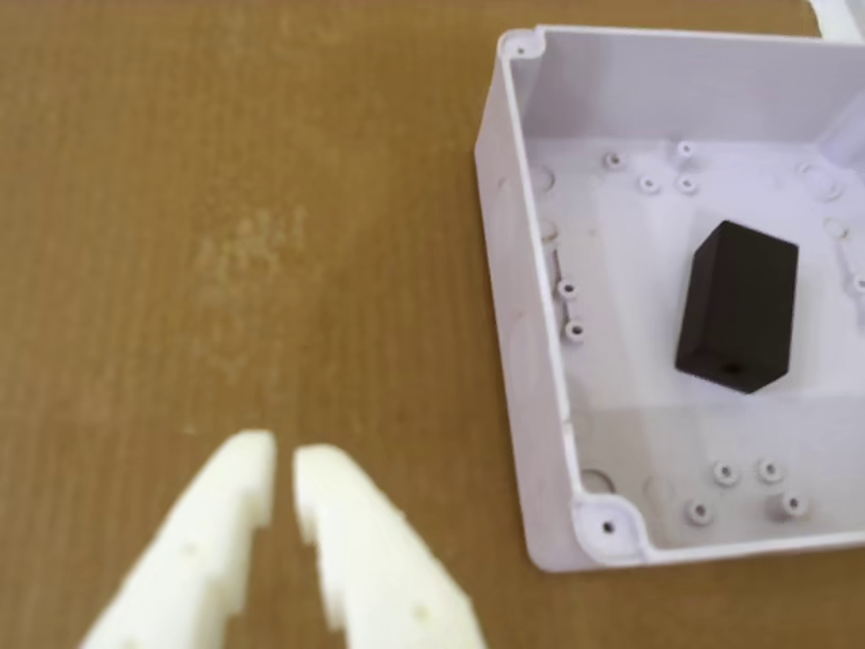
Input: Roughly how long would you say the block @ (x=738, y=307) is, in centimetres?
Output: 3.7 centimetres
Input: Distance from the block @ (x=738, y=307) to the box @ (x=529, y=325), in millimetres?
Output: 50 millimetres
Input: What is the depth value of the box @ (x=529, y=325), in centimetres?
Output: 23.6 centimetres
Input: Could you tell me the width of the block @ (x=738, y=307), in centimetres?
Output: 2.4 centimetres
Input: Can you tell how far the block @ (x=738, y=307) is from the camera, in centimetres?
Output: 25.2 centimetres
